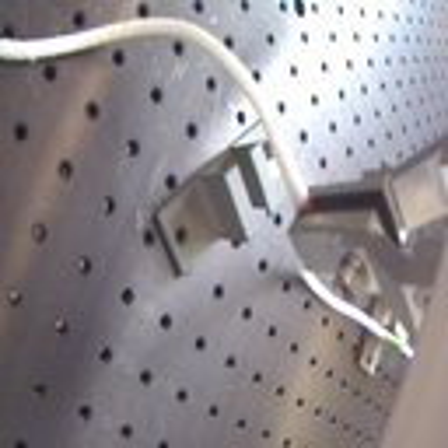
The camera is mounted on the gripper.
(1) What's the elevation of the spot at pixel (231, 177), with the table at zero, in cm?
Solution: 2.8 centimeters
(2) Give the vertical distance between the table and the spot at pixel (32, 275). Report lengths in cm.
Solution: 0.0 centimeters
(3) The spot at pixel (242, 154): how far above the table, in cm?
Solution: 1.7 centimeters
